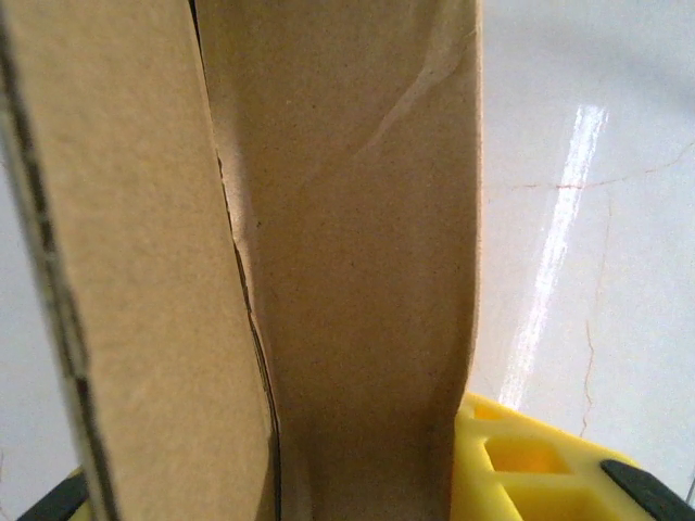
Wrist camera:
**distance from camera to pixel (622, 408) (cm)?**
24.4 centimeters.

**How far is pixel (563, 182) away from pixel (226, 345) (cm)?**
21.7 centimeters.

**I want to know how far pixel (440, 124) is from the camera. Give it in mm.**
73 millimeters.

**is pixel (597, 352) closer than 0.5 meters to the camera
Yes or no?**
Yes.

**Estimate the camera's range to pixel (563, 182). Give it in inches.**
9.0 inches.

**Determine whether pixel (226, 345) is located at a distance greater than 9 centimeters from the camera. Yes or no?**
No.

